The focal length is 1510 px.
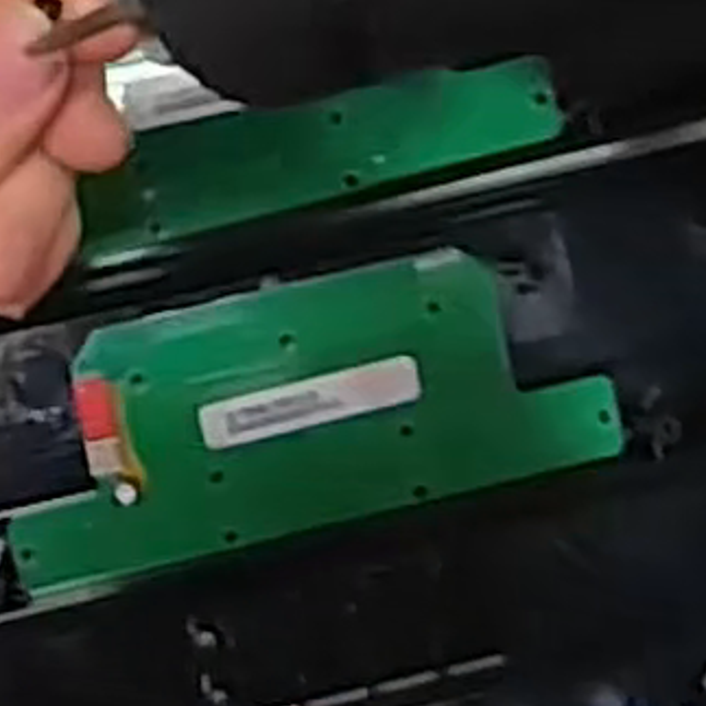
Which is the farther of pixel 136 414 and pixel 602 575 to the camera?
pixel 602 575

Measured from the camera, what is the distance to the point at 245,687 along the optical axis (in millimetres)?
346

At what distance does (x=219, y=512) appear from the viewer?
33.3cm

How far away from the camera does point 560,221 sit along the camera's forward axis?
349mm

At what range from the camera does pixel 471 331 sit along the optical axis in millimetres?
342

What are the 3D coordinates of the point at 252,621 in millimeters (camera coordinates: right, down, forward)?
(-23, 62, 346)

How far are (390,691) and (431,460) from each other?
0.189 ft

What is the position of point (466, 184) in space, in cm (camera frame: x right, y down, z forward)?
(2.5, -3.7, 34.3)

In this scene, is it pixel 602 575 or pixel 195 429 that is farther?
pixel 602 575

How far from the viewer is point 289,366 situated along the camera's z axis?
1.100 ft

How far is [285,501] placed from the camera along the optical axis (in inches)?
13.24

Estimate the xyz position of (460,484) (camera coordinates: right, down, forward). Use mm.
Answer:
(24, 30, 341)

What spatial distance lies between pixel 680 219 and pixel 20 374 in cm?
15.4

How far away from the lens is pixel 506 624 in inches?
14.20

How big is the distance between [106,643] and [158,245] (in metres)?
0.092

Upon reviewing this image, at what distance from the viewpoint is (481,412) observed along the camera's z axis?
342 millimetres

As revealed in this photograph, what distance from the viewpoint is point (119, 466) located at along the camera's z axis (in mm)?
325

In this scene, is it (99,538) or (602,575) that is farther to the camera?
(602,575)

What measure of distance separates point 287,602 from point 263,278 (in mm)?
75

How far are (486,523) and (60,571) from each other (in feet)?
0.331

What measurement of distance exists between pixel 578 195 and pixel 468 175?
0.085 ft
